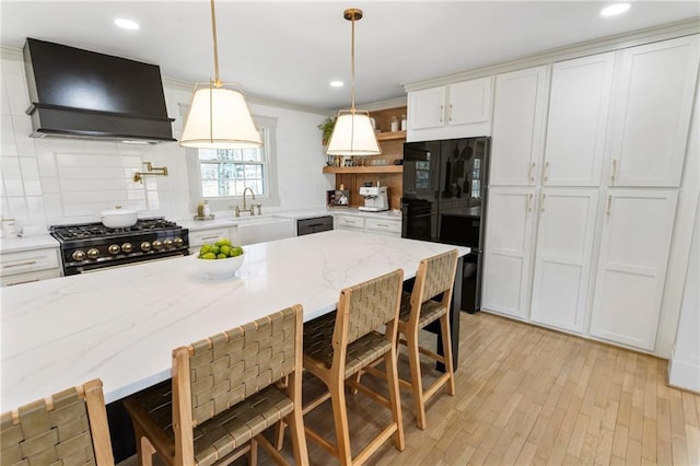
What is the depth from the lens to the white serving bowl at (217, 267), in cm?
154.3
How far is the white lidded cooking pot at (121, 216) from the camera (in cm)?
277.7
